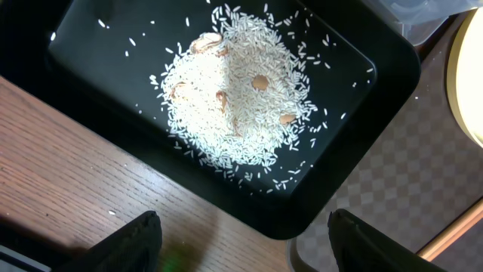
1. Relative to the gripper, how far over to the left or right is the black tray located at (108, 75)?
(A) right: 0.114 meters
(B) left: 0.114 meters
(B) left: 0.114 meters
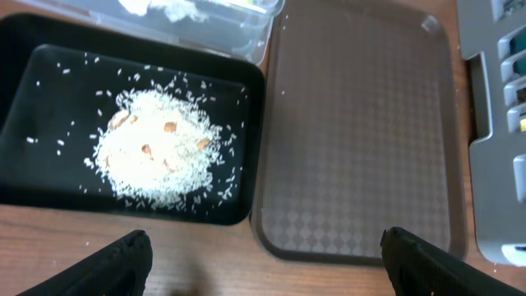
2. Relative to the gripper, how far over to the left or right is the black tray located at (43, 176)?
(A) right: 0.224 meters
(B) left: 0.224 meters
(B) left: 0.224 meters
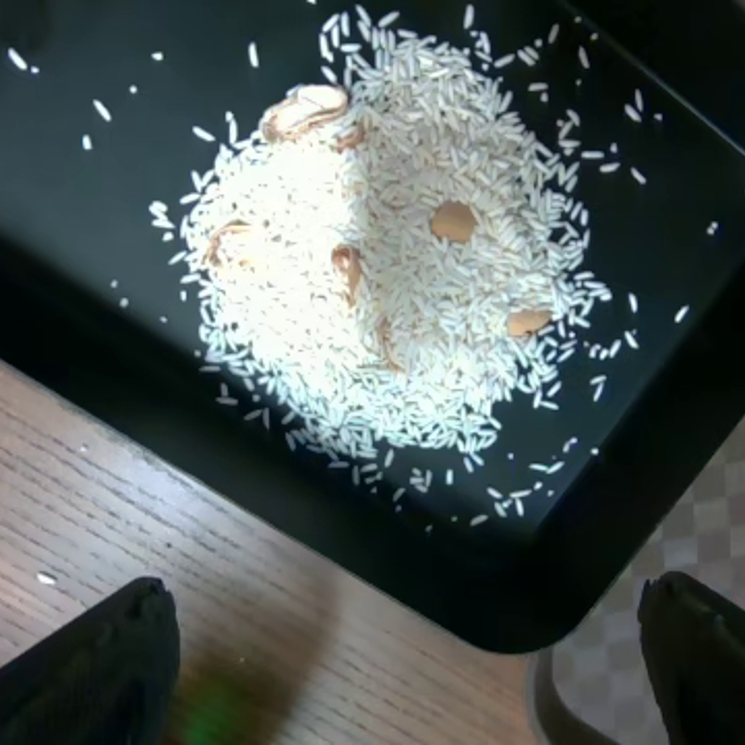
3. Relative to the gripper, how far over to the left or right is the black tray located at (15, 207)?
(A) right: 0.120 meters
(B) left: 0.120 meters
(B) left: 0.120 meters
